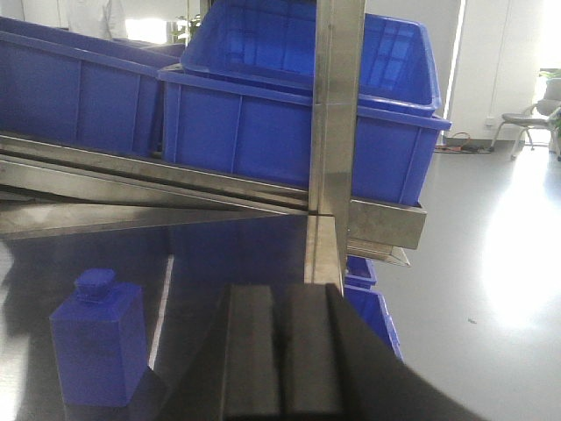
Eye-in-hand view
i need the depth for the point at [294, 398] 8.0 cm
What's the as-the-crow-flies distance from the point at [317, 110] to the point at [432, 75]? 26.8 cm
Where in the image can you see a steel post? [337, 105]
